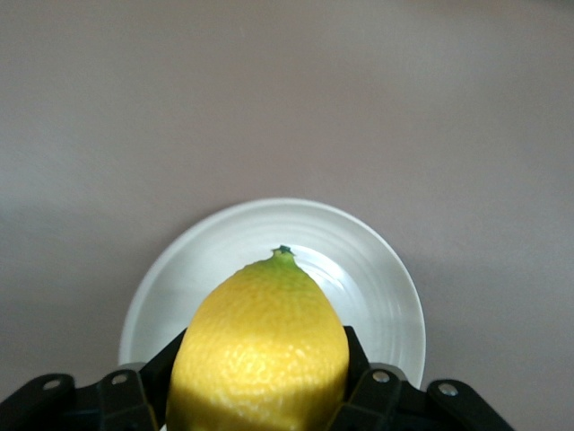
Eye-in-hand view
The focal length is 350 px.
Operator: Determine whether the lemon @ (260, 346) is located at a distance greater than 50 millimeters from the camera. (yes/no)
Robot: yes
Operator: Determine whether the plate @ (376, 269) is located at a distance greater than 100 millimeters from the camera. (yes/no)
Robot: yes
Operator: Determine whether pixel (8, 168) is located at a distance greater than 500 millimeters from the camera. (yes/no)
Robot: no
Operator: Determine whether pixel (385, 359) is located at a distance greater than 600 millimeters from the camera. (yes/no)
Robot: no
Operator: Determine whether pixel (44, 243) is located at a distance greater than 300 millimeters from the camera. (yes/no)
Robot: no
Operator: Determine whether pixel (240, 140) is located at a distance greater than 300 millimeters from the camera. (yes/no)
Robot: no
